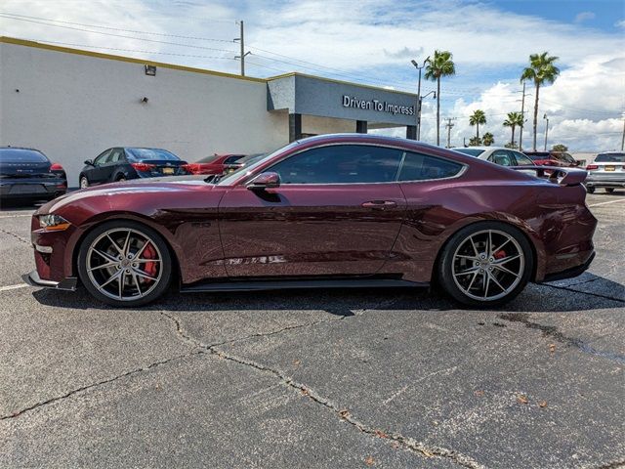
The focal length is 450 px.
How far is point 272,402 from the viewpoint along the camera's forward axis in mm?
2375

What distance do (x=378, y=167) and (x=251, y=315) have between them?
1.62 meters

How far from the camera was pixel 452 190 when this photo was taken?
3.81 metres

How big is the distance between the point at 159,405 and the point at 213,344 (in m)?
0.74

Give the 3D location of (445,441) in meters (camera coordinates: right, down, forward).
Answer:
(0.61, 0.95, 2.08)

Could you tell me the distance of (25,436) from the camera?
206 cm

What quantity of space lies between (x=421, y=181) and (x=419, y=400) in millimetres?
1991

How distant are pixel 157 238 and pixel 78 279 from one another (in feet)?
2.48

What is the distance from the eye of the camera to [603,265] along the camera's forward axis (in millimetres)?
5355

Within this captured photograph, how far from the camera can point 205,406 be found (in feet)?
7.59

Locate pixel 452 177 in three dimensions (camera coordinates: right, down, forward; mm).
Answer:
(1204, -491, 3904)

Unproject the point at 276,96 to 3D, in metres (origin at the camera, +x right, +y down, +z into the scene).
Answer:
(-1.74, -6.75, 22.19)

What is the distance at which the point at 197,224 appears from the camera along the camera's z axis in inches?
142

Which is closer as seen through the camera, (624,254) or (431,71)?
(624,254)

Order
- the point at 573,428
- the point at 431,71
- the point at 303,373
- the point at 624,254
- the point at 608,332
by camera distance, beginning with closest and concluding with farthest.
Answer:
the point at 573,428, the point at 303,373, the point at 608,332, the point at 624,254, the point at 431,71

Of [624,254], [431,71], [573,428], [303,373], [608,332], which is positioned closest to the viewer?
[573,428]

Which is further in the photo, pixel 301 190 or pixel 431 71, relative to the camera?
pixel 431 71

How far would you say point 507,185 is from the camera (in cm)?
388

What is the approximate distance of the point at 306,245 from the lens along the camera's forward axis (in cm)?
369

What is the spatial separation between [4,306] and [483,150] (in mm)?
9954

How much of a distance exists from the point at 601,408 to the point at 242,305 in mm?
2542

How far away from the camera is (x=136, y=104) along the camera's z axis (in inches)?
723
